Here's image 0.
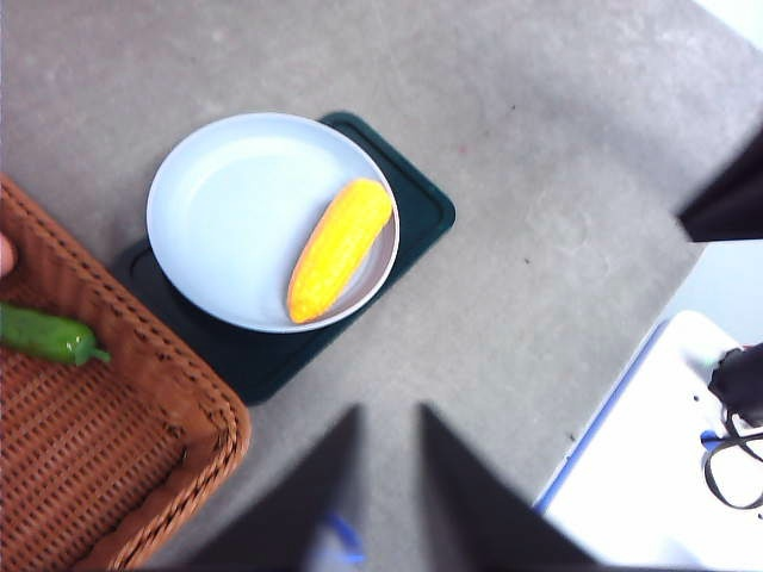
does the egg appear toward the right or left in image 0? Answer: left
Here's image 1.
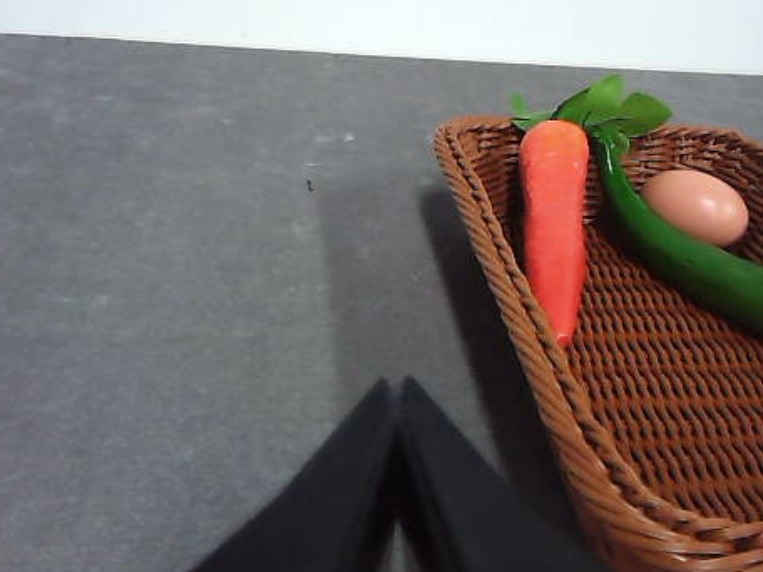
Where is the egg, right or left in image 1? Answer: right
